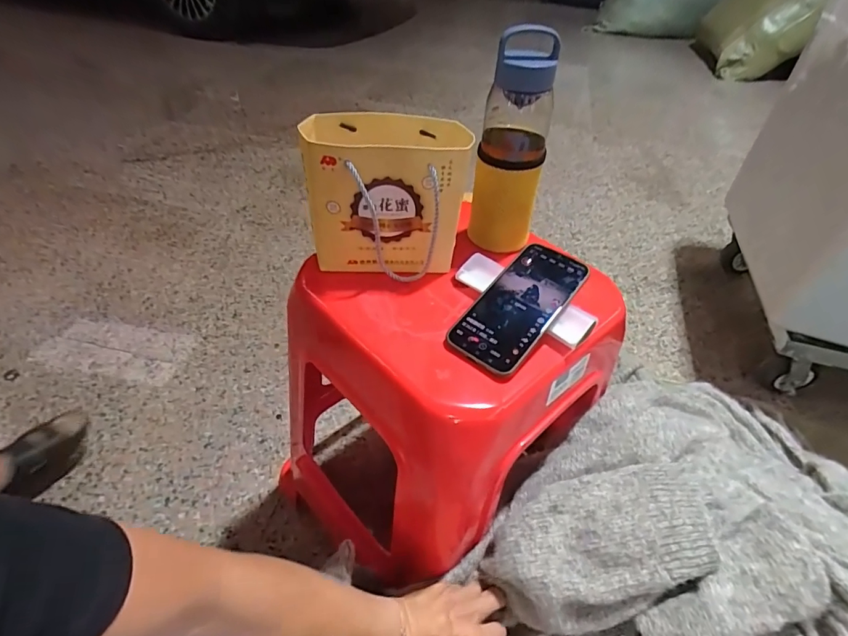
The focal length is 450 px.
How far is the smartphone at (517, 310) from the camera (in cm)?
46.5
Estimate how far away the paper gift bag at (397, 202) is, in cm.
50.3
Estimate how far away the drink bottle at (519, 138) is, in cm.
51.9
